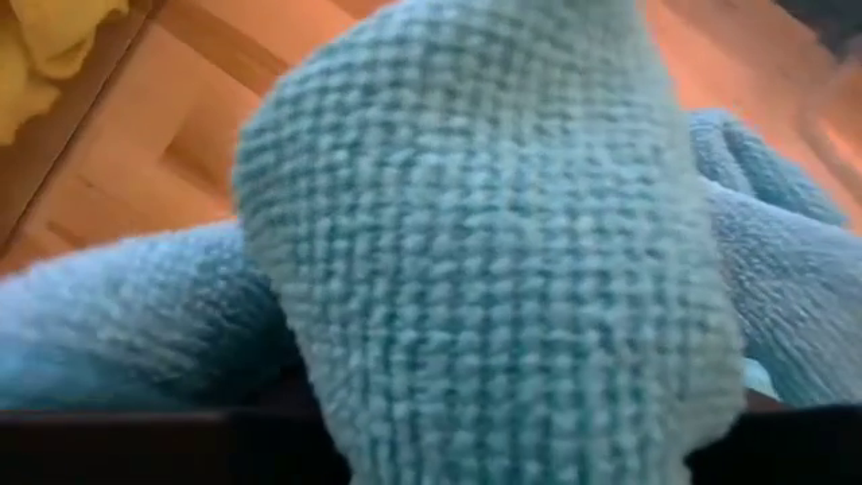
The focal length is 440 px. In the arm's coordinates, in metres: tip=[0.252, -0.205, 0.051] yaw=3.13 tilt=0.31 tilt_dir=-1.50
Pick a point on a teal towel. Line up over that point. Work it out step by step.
Teal towel: pixel (499, 243)
Going straight down, the gripper lands at: (479, 319)
Error right in the picture: about -0.002 m
Error up in the picture: about 0.022 m
Picture right, in the arm's axes = (cos(yaw), sin(yaw)) = (cos(3.13), sin(3.13)) = (-1.000, 0.012)
Picture up, in the arm's axes = (-sin(yaw), cos(yaw)) = (-0.012, -1.000)
Move = error right * picture right + error up * picture up = -0.002 * (-1.000, 0.012) + 0.022 * (-0.012, -1.000) = (0.002, -0.022) m
Target = tip + move = (0.252, -0.205) + (0.002, -0.022) = (0.254, -0.227) m
Length of the move = sqrt(0.002^2 + (-0.022)^2) = 0.022 m
Lined up to begin with (within 0.02 m)? 0.022 >= 0.02, so no
